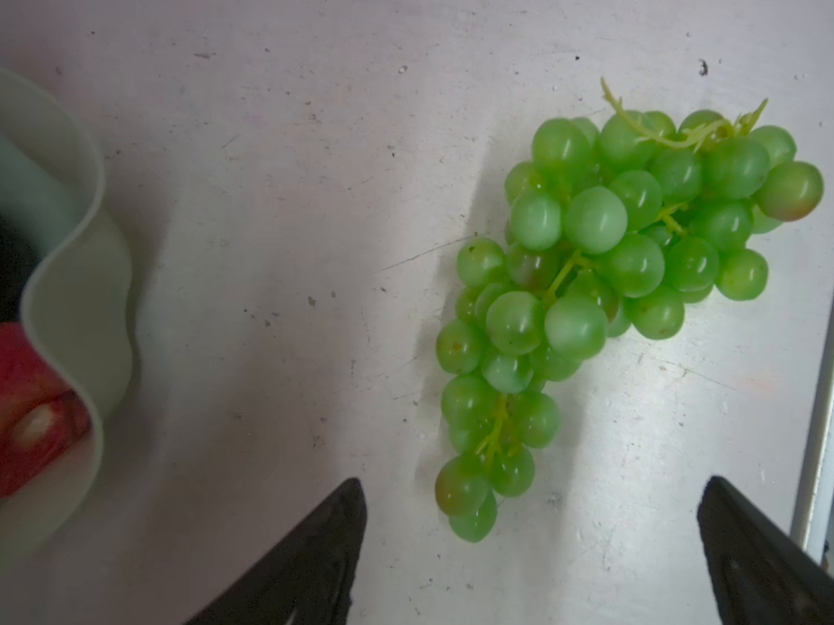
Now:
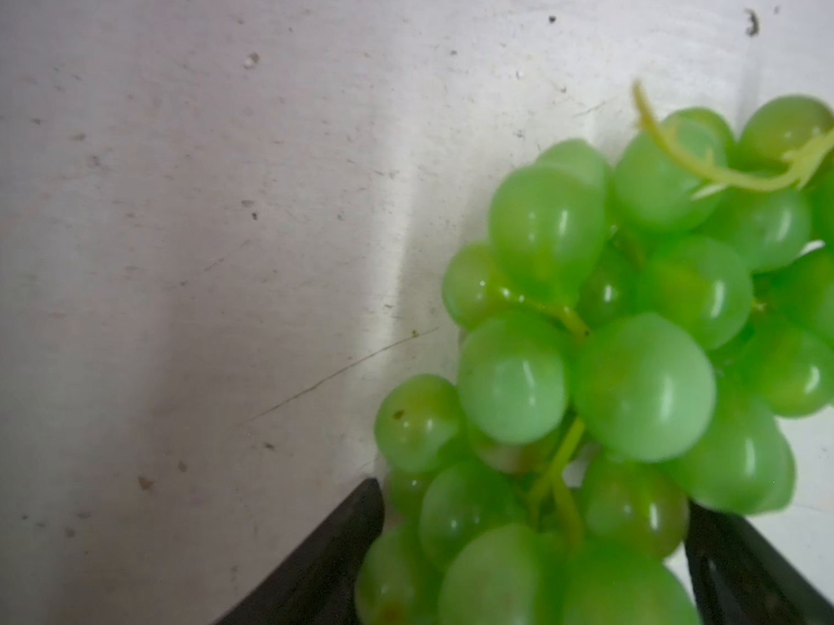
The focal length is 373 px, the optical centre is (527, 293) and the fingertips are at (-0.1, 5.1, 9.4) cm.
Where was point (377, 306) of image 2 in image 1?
[456, 215]
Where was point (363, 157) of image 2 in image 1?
[458, 128]
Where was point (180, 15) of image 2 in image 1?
[368, 42]
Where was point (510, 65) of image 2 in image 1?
[549, 82]
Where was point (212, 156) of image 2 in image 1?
[375, 119]
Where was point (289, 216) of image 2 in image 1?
[413, 157]
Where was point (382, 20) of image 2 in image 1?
[478, 52]
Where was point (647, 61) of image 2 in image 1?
[633, 86]
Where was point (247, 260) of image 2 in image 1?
[386, 179]
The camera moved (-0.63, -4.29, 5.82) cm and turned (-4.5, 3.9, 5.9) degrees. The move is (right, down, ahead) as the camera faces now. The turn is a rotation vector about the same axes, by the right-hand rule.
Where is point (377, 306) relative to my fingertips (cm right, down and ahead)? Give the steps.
Match in image 1: (456, 215)
Lens distortion: small, but non-square pixels can throw off triangulation
Depth ≈ 9.6 cm
Right of the camera = (x - centre x) * depth / focal length = (377 - 527) * 9.6 / 373 = -3.9 cm
Down from the camera = (y - centre y) * depth / focal length = (306 - 293) * 9.6 / 373 = 0.3 cm
From the fingertips = (right, down, depth) - fingertips = (-3.9, 0.3, 9.6) - (-0.1, 5.1, 9.4) = (-3.8, -4.8, 0.2) cm
Is that point where the fingertips would close? no
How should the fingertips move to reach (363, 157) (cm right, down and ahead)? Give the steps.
Match in image 1: (458, 128)
Lens distortion: small, but non-square pixels can throw off triangulation
Depth ≈ 9.5 cm
Right of the camera ≈ -4.2 cm
Down from the camera ≈ -3.2 cm
From the fingertips = (right, down, depth) - fingertips = (-4.2, -3.2, 9.5) - (-0.1, 5.1, 9.4) = (-4.1, -8.3, 0.1) cm
Is that point where the fingertips would close? no
